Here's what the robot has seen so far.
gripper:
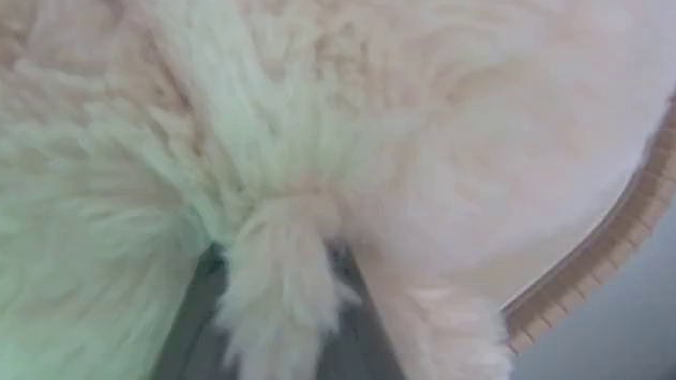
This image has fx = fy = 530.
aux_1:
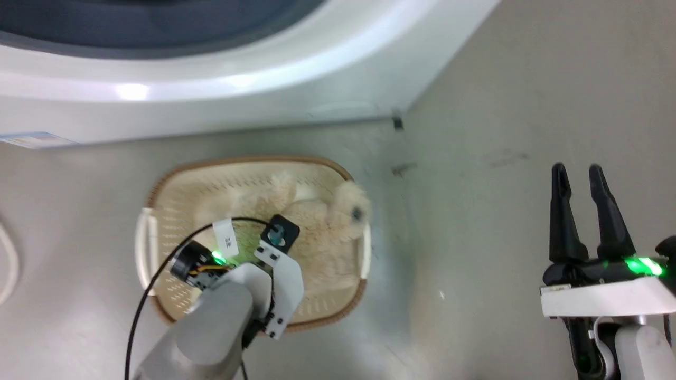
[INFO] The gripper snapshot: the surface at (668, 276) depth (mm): 349
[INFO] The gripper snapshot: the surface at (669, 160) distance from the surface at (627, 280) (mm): 221
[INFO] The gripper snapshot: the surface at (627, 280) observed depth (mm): 346
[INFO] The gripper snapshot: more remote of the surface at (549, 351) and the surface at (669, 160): surface at (549, 351)
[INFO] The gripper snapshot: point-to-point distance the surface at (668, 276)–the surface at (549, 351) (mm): 90
